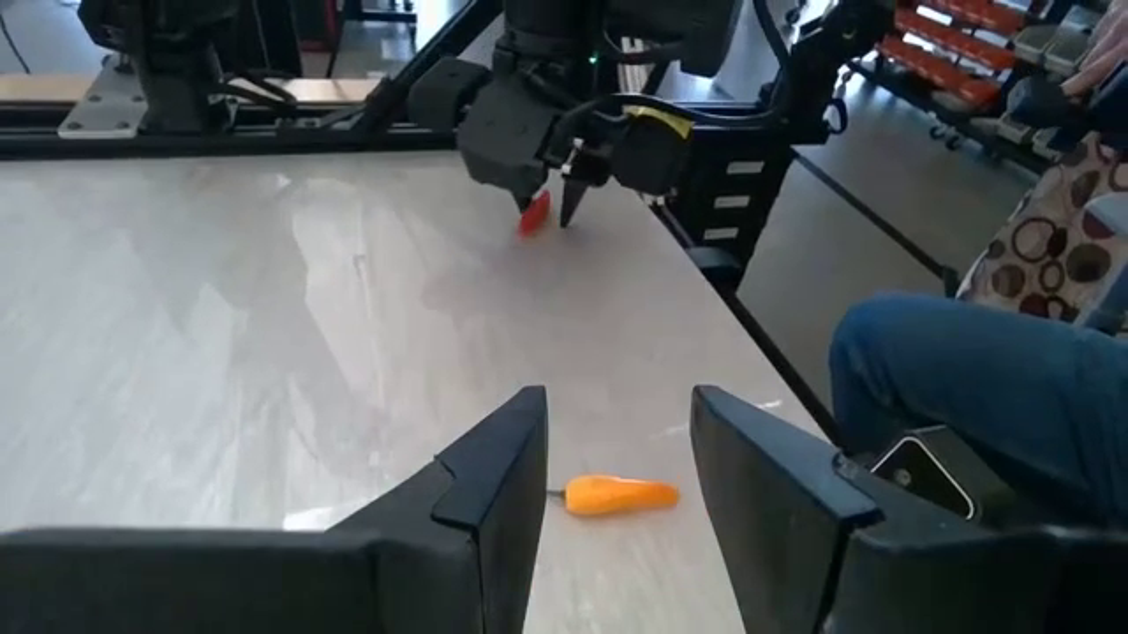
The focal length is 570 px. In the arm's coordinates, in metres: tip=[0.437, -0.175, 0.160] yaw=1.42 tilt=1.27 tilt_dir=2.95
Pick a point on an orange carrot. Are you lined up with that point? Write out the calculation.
Orange carrot: pixel (615, 497)
Spot straight below the gripper: below the picture
Error right in the picture ≈ 0.029 m
Error up in the picture ≈ 0.083 m
Picture right, in the arm's axes = (cos(yaw), sin(yaw)) = (cos(1.42), sin(1.42)) = (0.150, 0.989)
Picture up, in the arm's axes = (-sin(yaw), cos(yaw)) = (-0.989, 0.150)
Move = error right × picture right + error up × picture up = 0.029 × (0.150, 0.989) + 0.083 × (-0.989, 0.150) = (-0.078, 0.041) m
Goal = tip + move = (0.437, -0.175) + (-0.078, 0.041) = (0.359, -0.134) m
Length of the move = √((-0.078)² + 0.041²) = 0.088 m
Lined up (within 0.02 m)? 0.088 ≥ 0.02, so no
